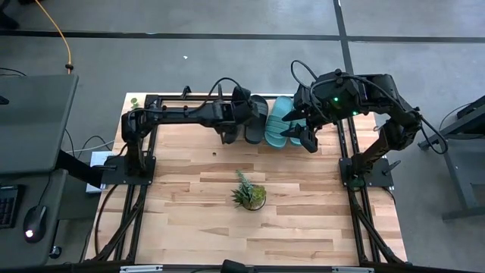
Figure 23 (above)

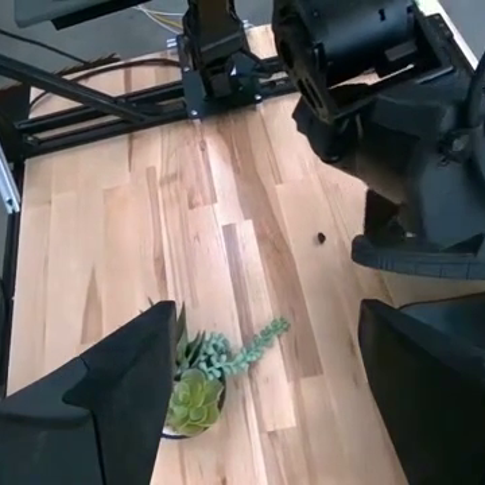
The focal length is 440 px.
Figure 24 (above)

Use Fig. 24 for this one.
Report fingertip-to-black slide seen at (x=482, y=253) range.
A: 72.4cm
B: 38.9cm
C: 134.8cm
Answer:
B
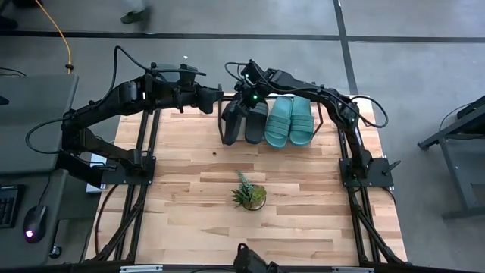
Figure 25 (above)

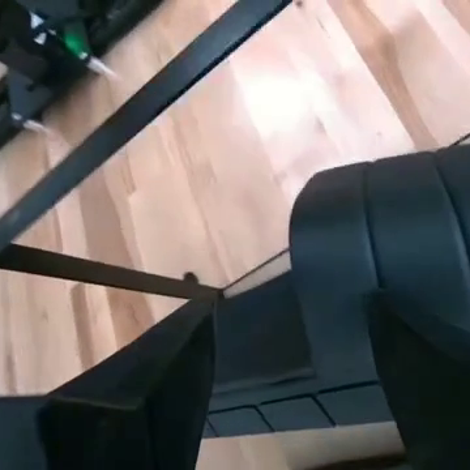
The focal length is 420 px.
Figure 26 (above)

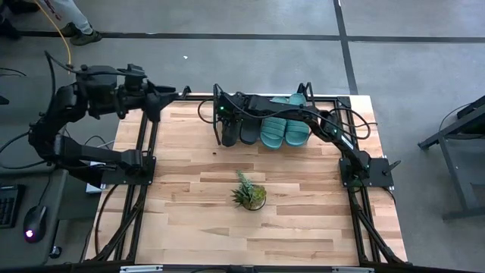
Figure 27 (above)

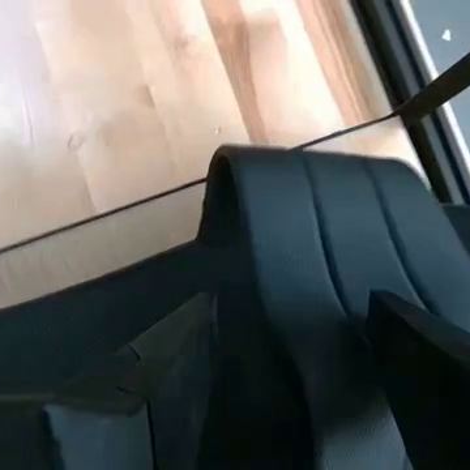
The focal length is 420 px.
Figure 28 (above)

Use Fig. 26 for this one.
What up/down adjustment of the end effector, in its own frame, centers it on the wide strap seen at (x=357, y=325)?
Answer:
down: 0.6cm
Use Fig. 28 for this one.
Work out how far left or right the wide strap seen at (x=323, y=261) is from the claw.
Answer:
right: 0.8cm
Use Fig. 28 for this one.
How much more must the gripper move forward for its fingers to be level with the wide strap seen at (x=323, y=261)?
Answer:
1.3cm
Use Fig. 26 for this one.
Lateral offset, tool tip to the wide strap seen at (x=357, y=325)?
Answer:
right: 1.6cm
